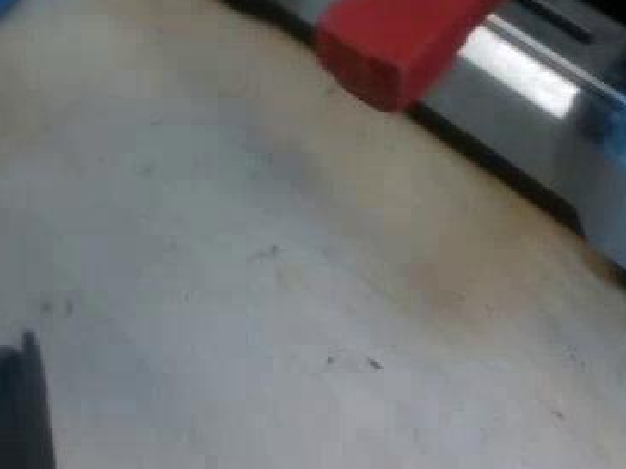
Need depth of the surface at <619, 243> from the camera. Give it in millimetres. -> 317 mm
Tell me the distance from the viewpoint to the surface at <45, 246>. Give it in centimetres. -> 34.9 cm
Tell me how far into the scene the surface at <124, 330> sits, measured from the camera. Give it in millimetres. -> 332 mm
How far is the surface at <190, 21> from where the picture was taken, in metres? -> 0.400 m
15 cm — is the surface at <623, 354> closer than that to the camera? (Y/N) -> N
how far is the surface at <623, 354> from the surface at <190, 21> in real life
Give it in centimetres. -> 20.1 cm
